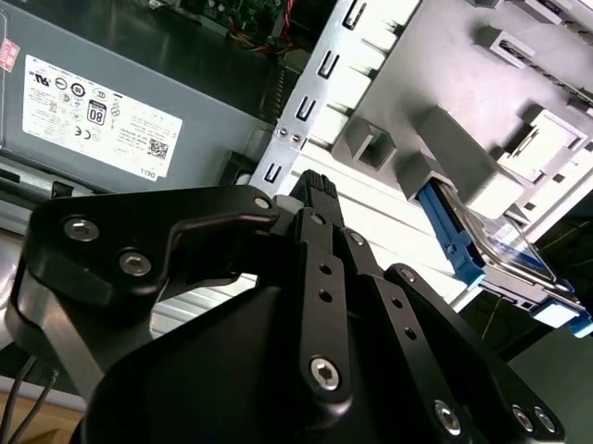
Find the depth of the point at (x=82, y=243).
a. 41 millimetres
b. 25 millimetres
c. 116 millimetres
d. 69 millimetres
d
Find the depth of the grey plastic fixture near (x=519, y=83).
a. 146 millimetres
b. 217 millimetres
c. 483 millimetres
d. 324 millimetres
d
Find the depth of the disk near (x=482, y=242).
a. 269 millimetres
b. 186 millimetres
a
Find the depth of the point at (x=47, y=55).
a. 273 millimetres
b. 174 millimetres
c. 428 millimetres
b
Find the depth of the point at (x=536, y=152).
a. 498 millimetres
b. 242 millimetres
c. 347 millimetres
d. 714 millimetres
c
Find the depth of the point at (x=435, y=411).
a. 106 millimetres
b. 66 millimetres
b
